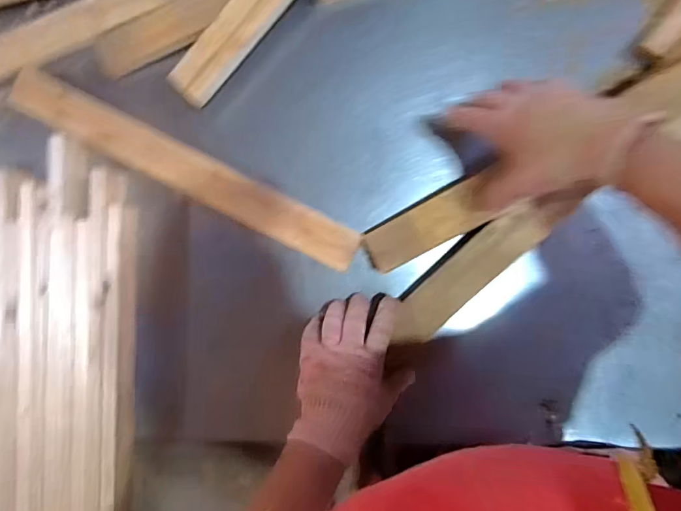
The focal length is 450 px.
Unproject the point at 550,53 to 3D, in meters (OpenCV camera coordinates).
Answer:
(0.250, -0.242, 0.565)

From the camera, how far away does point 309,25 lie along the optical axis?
57.0cm

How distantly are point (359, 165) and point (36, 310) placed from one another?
45.0 cm

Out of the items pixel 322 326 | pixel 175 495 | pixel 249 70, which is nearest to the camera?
pixel 322 326

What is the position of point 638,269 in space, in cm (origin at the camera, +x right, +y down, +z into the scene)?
(33.7, 1.6, 54.3)

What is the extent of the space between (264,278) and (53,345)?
27.1cm

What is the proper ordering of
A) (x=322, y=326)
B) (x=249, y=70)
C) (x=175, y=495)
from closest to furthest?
1. (x=322, y=326)
2. (x=249, y=70)
3. (x=175, y=495)

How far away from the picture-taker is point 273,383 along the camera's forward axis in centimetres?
58.2

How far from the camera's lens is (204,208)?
1.850ft

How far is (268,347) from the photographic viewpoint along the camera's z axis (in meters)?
0.584

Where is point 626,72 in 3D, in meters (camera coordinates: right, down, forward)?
(0.328, -0.211, 0.550)

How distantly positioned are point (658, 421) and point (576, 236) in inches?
9.16

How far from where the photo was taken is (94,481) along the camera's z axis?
0.531 metres

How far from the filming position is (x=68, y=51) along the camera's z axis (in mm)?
579

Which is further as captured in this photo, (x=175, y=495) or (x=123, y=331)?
(x=175, y=495)

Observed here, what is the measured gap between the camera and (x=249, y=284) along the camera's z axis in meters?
0.577

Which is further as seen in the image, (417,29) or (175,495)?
(175,495)

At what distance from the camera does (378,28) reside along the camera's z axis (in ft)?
1.859

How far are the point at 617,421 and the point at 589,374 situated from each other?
0.061 metres

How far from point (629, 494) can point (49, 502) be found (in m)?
0.620

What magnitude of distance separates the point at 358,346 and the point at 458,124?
0.259m

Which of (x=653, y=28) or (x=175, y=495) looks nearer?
(x=653, y=28)

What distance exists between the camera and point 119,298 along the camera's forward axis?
0.539m
